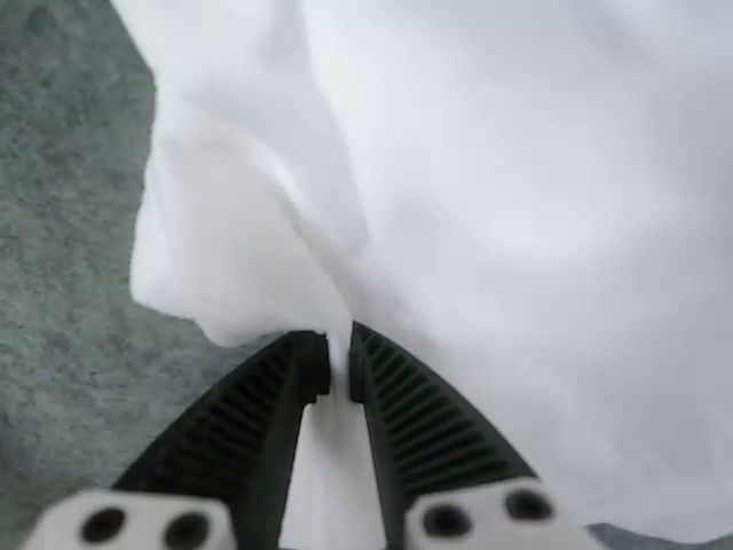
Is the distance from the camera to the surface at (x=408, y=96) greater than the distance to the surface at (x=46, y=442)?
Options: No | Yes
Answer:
No
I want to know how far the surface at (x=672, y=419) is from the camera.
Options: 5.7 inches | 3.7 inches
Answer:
5.7 inches
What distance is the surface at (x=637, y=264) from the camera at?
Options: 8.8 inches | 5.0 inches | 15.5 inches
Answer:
5.0 inches
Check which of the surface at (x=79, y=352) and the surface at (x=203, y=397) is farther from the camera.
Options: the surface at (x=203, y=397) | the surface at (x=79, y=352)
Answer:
the surface at (x=79, y=352)
